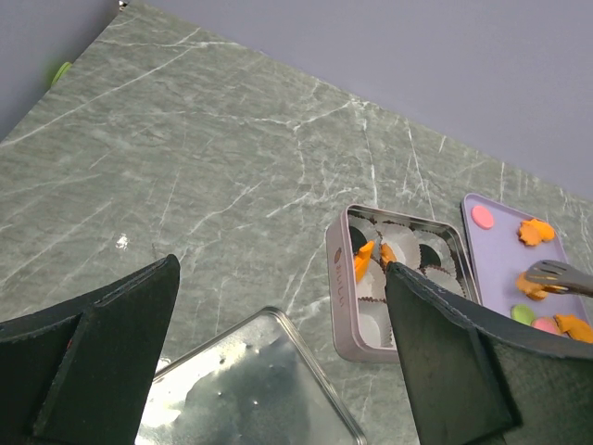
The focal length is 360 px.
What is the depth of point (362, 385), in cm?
40.5
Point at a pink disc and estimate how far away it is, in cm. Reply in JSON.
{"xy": [483, 217], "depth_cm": 63.0}
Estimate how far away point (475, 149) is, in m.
0.750
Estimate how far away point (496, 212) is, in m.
0.656
